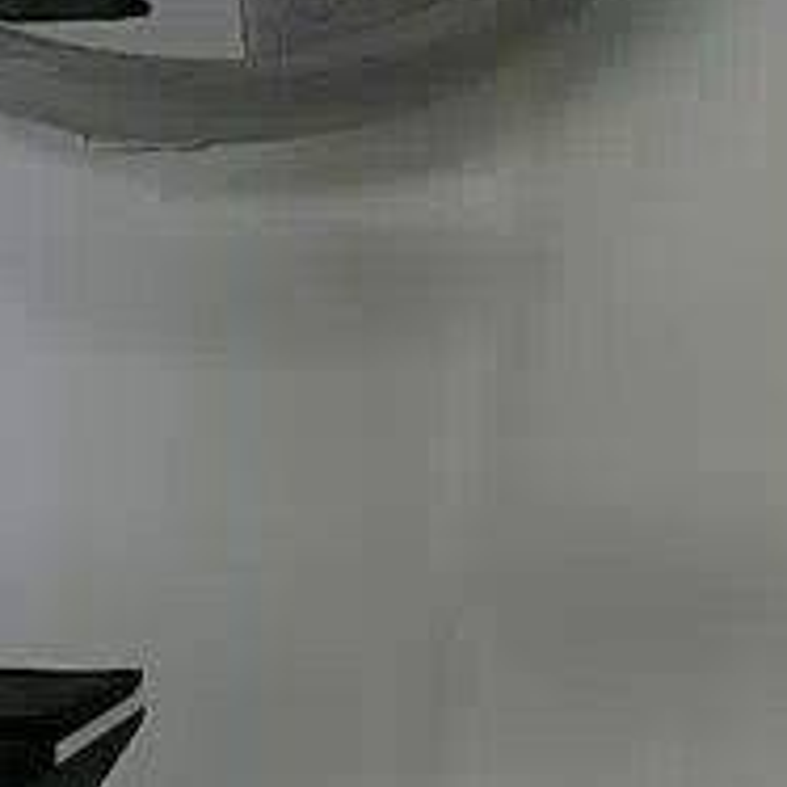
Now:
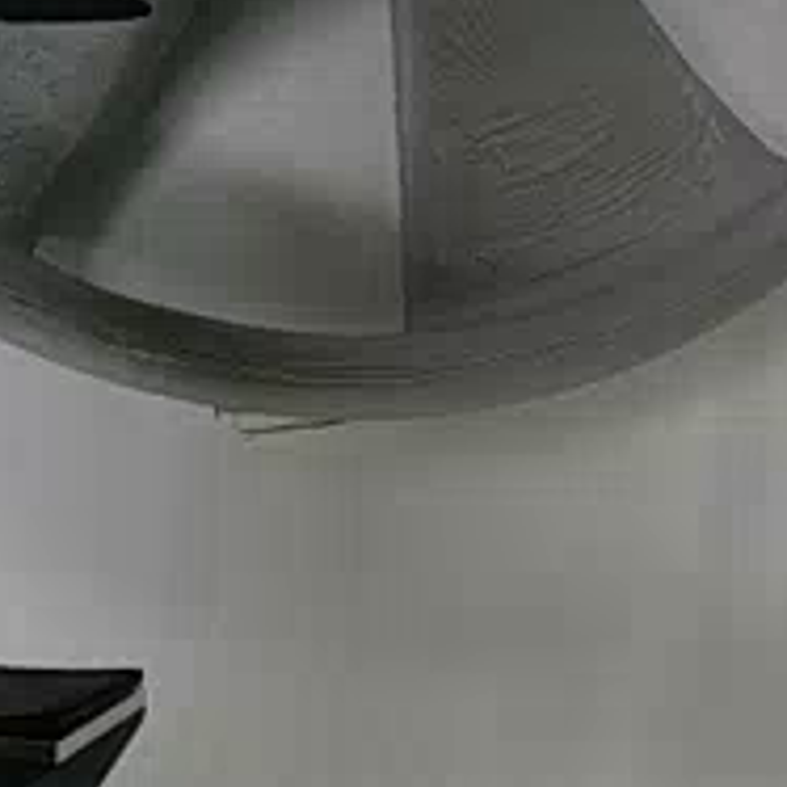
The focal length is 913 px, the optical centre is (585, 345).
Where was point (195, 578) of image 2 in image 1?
[82, 297]
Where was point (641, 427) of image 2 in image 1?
[460, 169]
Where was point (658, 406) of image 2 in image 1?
[473, 151]
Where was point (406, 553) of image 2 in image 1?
[264, 274]
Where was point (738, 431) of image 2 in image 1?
[542, 172]
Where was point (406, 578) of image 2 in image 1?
[265, 294]
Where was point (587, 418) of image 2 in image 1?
[413, 162]
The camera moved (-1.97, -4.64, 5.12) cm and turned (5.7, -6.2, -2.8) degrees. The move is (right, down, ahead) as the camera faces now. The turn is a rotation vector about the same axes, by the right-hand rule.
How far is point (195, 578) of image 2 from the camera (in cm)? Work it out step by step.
Match in image 1: (82, 297)
Lens distortion: small
Without the rotation = (82, 297) rotated by (-5.7, 6.2, 2.8) degrees = (205, 367)
Disparity in y = 367 − 578 = -211 px
Pixels from centre = 367 − 345 = 22 px
Depth = (focal length × move down − pixels from centre × move ahead) / disparity = (913 × (-4.64) − 22 × 5.12) / (-211) = (-4236.32 − 112.64) / (-211) = -4348.96 / (-211) = 20.6 cm
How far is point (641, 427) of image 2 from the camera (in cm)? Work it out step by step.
Match in image 1: (460, 169)
Lens distortion: small
Without the rotation = (460, 169) rotated by (-5.7, 6.2, 2.8) degrees = (567, 259)
Disparity in y = 259 − 427 = -168 px
Pixels from centre = 259 − 345 = -86 px
Depth = (focal length × move down − pixels from centre × move ahead) / disparity = (913 × (-4.64) − (-86) × 5.12) / (-168) = (-4236.32 − (-440.32)) / (-168) = -3796 / (-168) = 22.6 cm
